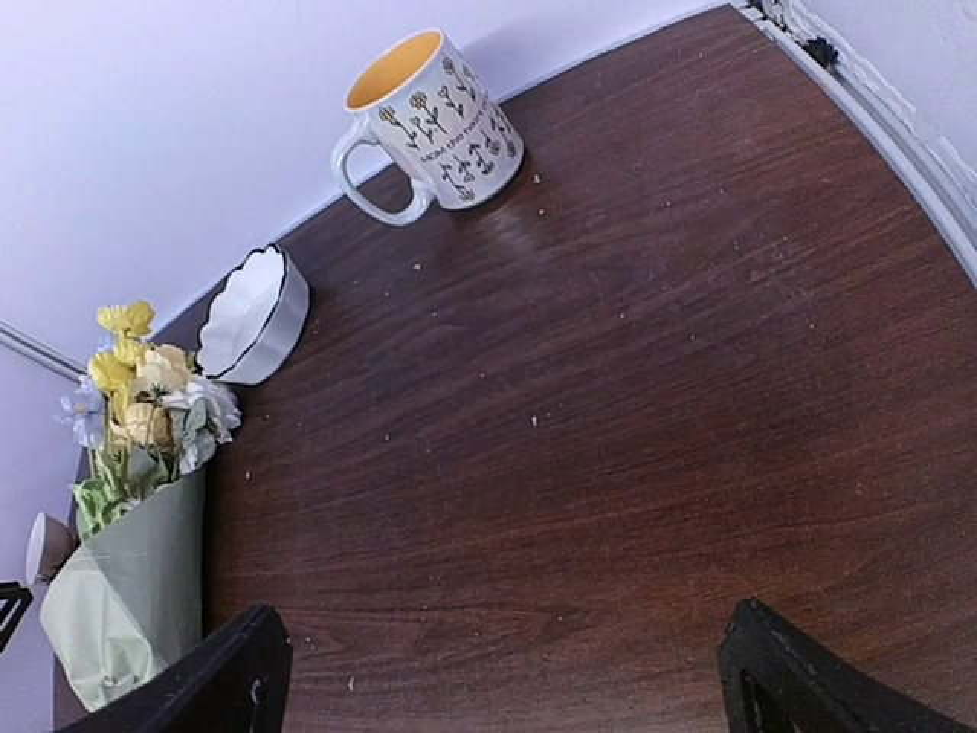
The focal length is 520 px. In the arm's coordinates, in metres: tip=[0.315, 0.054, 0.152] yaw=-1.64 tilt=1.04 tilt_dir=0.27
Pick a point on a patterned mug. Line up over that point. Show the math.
Patterned mug: pixel (419, 106)
Where the gripper would land: (666, 631)
Error right in the picture ≈ -0.073 m
Error up in the picture ≈ 0.292 m
Picture right, in the arm's axes = (cos(yaw), sin(yaw)) = (cos(-1.64), sin(-1.64)) = (-0.069, -0.998)
Picture up, in the arm's axes = (-sin(yaw), cos(yaw)) = (0.998, -0.069)
Move = error right × picture right + error up × picture up = -0.073 × (-0.069, -0.998) + 0.292 × (0.998, -0.069) = (0.296, 0.053) m
New position = tip + move = (0.315, 0.054) + (0.296, 0.053) = (0.611, 0.107) m
Length of the move = √(0.296² + 0.053²) = 0.301 m
Lined up before moving (within 0.02 m)? 0.301 ≥ 0.02, so no
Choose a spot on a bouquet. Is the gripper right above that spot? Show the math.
Bouquet: pixel (119, 610)
Where the gripper would land: (666, 631)
Error right in the picture ≈ -0.357 m
Error up in the picture ≈ -0.009 m (as if seen from straight overhead; perspective puts the point's pixel above the landing spot)
Picture right, in the arm's axes = (cos(yaw), sin(yaw)) = (cos(-1.64), sin(-1.64)) = (-0.069, -0.998)
Picture up, in the arm's axes = (-sin(yaw), cos(yaw)) = (0.998, -0.069)
Move = error right × picture right + error up × picture up = -0.357 × (-0.069, -0.998) + (-0.009) × (0.998, -0.069) = (0.016, 0.357) m
New position = tip + move = (0.315, 0.054) + (0.016, 0.357) = (0.331, 0.411) m
Length of the move = √(0.016² + 0.357²) = 0.357 m
Lined up (within 0.02 m)? 0.357 ≥ 0.02, so no
